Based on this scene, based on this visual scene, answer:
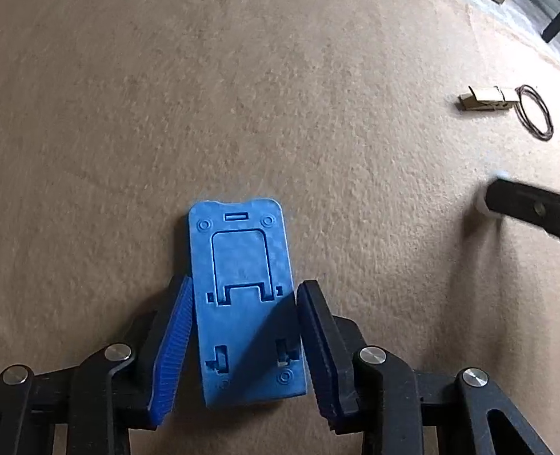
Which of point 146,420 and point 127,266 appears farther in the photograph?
point 127,266

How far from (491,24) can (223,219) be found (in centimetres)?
30.4

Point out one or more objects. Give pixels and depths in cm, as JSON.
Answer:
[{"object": "flat blue plastic phone stand", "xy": [241, 307], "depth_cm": 12.1}]

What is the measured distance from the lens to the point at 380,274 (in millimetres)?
150

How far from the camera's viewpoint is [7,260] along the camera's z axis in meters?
0.110

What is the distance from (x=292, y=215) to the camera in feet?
0.480

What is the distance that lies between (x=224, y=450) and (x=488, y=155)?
0.696ft

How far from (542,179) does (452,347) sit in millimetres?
150

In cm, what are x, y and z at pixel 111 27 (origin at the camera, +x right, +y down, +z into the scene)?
(-8.7, -10.4, 14.6)

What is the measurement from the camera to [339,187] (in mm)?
155

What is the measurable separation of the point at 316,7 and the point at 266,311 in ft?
0.582

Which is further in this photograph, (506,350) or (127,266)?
(506,350)

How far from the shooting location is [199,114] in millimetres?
147

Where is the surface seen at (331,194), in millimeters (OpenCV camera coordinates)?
(23, -14, 153)

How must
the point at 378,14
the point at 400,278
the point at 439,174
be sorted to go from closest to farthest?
the point at 400,278 < the point at 439,174 < the point at 378,14

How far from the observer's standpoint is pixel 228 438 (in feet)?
0.386

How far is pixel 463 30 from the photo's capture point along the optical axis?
22.4cm

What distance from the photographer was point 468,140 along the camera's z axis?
188 millimetres
